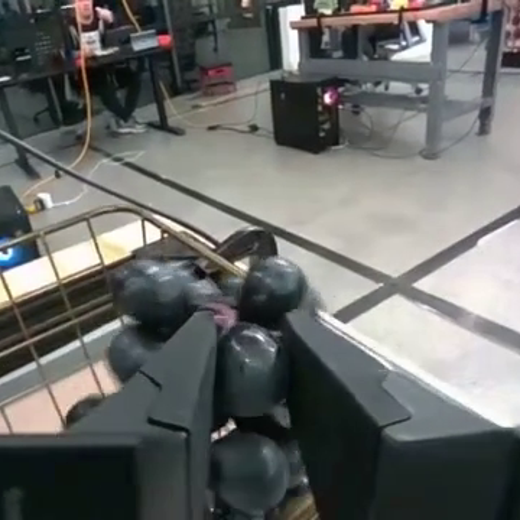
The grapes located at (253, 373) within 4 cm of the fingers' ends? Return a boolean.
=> true
